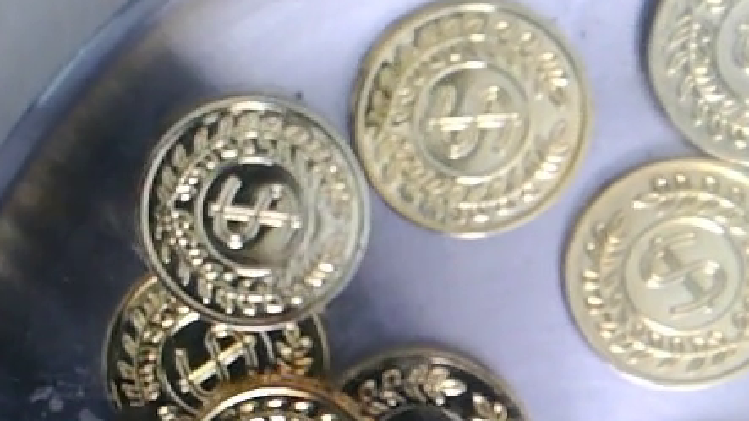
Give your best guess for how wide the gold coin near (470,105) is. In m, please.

0.033 m

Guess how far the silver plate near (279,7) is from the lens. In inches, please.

4.7 in

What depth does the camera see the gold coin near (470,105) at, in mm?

122 mm

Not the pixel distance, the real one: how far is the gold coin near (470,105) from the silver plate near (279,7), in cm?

3.1 cm

